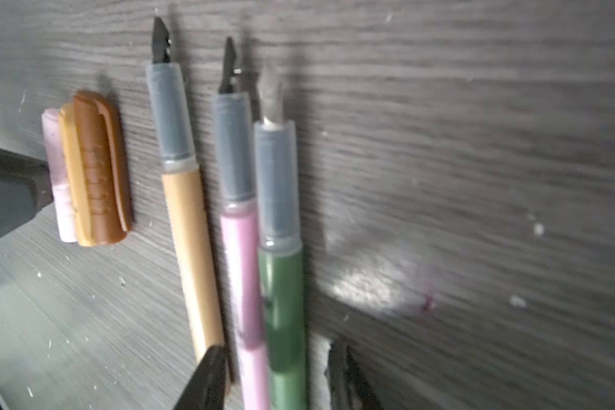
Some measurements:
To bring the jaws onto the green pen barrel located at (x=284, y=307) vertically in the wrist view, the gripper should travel 15mm up.
